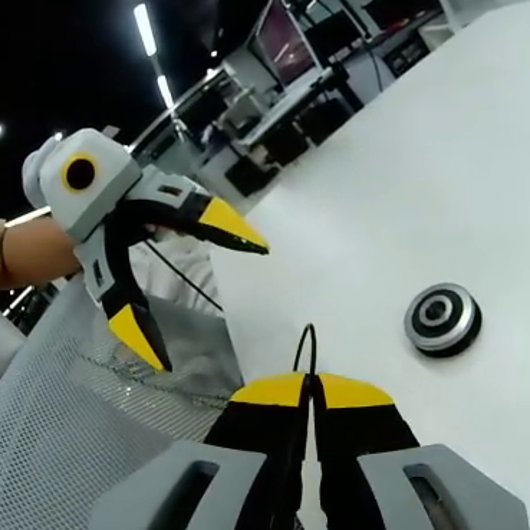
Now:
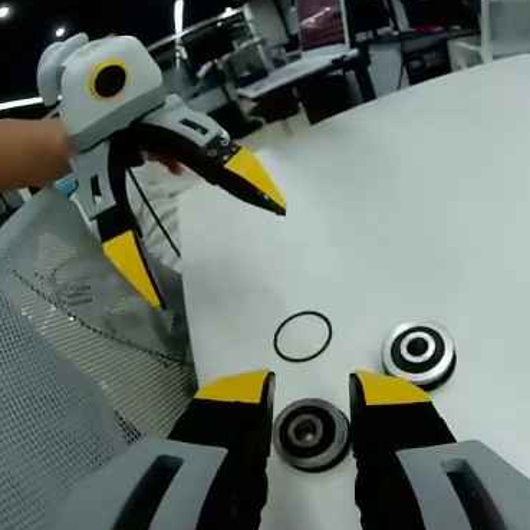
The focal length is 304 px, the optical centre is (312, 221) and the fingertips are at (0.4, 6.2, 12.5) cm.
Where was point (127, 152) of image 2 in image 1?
[124, 232]
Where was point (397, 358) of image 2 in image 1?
[418, 326]
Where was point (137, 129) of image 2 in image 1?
[125, 208]
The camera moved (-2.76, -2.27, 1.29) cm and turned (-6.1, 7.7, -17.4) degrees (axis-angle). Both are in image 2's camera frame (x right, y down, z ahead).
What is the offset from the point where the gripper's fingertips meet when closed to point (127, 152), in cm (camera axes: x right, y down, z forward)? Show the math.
In image 1: (124, 232)
Lens distortion: too large to triangulate
Depth ≈ 19.7 cm
Right of the camera ≈ -14.1 cm
Down from the camera ≈ -5.2 cm
Offset = (right, down, depth) - fingertips = (-14.1, -5.2, 19.7) - (0.4, 6.2, 12.5) = (-14.5, -11.4, 7.2) cm
Between the fingers? no
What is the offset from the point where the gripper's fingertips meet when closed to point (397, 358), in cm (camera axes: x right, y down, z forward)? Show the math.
In image 1: (418, 326)
Lens distortion: noticeable, but triangulation still works here
Without the rotation = (418, 326) rotated by (6.1, -7.7, 17.4) degrees = (343, 308)
Parallax in x = 343 - 397 = -54 px
Pixels from centre = 343 - 312 = 31 px
Depth = (focal length * move right - pixels from centre * move ahead) / parallax = (304 * (-2.76) - 31 * 1.29) / (-54) = (-839.04 - 39.99) / (-54) = -879.03 / (-54) = 16.3 cm
Right of the camera ≈ 5.0 cm
Down from the camera ≈ 8.2 cm
Offset = (right, down, depth) - fingertips = (5.0, 8.2, 16.3) - (0.4, 6.2, 12.5) = (4.6, 2.0, 3.8) cm
Between the fingers? no
